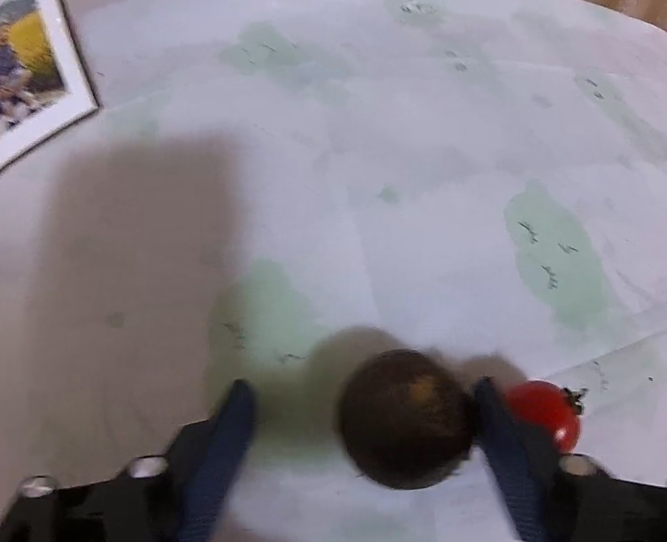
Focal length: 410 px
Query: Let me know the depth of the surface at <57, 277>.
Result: The surface at <57, 277> sits about 146 mm away.
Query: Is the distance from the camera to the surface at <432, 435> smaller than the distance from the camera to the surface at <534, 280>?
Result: yep
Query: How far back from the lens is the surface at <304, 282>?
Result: 145 mm, roughly.
